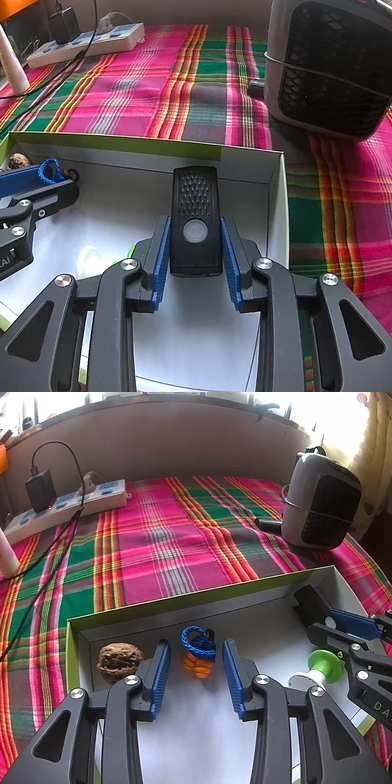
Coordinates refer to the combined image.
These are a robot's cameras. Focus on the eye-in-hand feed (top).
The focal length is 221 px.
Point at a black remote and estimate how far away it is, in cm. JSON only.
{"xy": [195, 217], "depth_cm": 11.2}
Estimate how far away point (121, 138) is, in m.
0.14
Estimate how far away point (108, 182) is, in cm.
15.8
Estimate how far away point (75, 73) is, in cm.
28.0
